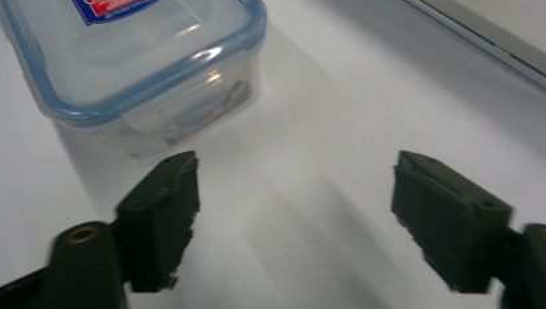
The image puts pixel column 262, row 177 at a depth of 0.141 meters.
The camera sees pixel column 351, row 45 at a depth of 0.179 meters.
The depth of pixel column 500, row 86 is 0.162 meters.
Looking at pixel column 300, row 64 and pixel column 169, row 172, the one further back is pixel column 300, row 64.
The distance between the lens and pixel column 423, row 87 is 0.163 meters.
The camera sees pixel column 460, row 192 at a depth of 0.070 meters.
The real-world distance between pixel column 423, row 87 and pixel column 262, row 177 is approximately 0.106 meters.
